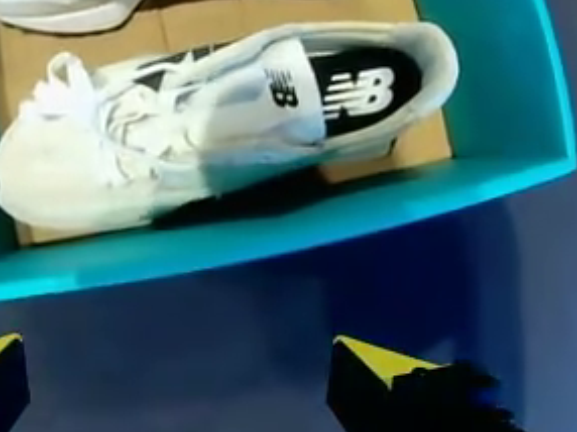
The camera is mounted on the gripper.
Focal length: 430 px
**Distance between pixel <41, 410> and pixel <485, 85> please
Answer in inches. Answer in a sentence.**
Between pixel <41, 410> and pixel <485, 85>, the distance is 17 in.

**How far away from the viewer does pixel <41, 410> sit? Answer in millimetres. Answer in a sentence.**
The distance from the camera to pixel <41, 410> is 299 mm.

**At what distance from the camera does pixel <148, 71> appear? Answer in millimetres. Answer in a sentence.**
The camera sees pixel <148, 71> at a depth of 205 mm.

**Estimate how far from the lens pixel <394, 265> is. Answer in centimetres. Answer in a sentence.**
Along the camera's viewing axis, pixel <394, 265> is 34 cm out.

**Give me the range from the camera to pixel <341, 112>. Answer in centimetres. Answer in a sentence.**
The camera sees pixel <341, 112> at a depth of 27 cm.

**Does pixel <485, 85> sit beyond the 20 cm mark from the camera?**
yes

